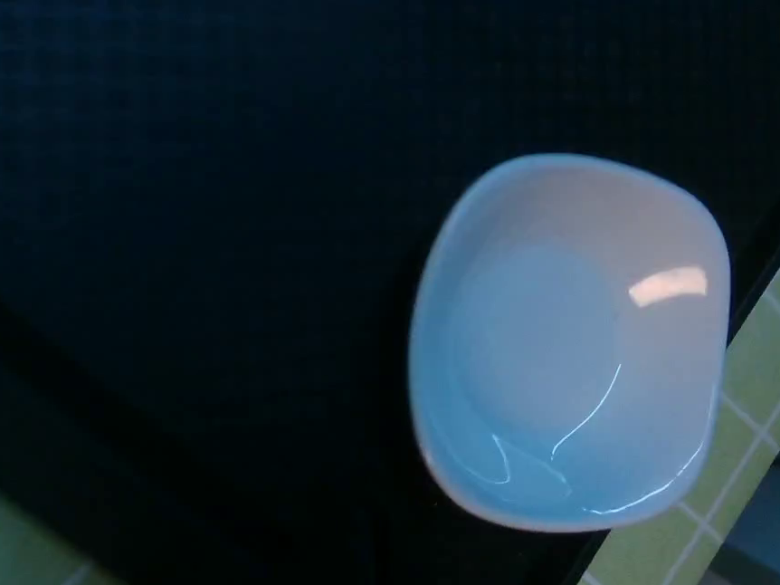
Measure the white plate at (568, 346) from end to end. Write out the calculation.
True span ~ 13.3 cm
Opposite edges: (545, 531), (588, 157)
Span in pixels = sqrt((588 - 545)**2 + (531 - 157)**2) = 376 px
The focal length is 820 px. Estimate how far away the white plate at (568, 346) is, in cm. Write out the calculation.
Depth = focal length * true span / span in pixels = 820 * 13.3 / 376 = 29.0 cm
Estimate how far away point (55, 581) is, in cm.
25.3
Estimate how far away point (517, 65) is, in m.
0.31
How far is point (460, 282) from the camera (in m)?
0.29
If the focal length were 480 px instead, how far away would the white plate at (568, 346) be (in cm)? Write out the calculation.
Depth = focal length * true span / span in pixels = 480 * 13.3 / 376 = 17.0 cm
